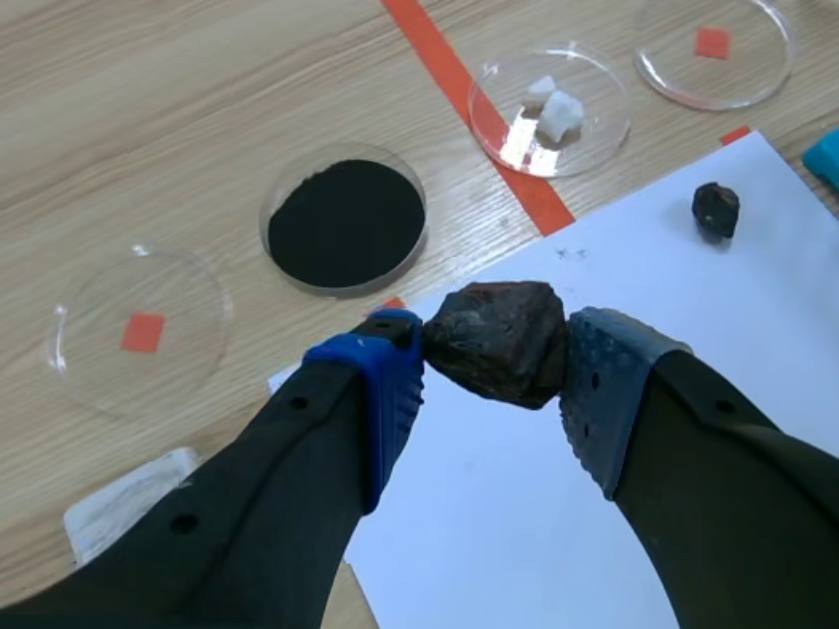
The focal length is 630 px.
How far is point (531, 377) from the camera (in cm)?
13.8
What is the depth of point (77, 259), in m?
0.339
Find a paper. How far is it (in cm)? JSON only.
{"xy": [482, 549], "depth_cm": 27.3}
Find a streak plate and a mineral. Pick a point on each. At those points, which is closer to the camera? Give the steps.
Streak plate: at (123, 502), depth ~ 27.8 cm
Mineral: at (496, 339), depth ~ 13.5 cm
Depths: 13.5 < 27.8
Closer: mineral
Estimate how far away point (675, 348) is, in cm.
11.6
